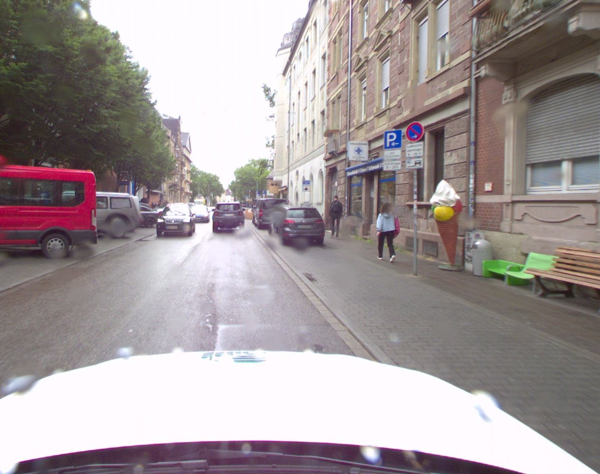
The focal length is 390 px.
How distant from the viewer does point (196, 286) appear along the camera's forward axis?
7.19 metres

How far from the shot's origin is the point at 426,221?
12.0 meters

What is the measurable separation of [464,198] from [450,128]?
1.89m

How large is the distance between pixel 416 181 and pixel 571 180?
5.34m

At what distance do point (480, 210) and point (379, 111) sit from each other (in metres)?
7.14

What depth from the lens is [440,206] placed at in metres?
9.59

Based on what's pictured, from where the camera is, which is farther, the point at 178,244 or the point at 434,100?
the point at 178,244

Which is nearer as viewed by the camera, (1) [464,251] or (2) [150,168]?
(1) [464,251]

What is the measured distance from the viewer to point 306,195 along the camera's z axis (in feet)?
98.1

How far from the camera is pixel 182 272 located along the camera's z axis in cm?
842

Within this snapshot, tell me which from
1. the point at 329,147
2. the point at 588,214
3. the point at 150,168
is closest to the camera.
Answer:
the point at 588,214

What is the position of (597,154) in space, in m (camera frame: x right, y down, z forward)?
(4.48, -1.30, 6.95)

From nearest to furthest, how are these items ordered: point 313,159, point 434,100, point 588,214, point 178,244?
point 588,214 → point 434,100 → point 178,244 → point 313,159

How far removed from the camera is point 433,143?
11894 mm

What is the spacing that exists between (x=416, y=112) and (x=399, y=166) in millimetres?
3726

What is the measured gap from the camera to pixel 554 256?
771 cm

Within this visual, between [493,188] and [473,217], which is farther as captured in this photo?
[473,217]

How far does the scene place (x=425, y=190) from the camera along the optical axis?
1203 centimetres

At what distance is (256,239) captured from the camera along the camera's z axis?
658 inches

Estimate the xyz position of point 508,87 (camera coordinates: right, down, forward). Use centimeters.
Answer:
(414, -306, 874)

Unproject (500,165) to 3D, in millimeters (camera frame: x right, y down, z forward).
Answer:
(4123, -1547, 9194)

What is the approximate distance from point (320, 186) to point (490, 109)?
17.1 metres

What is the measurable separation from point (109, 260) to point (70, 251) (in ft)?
5.46
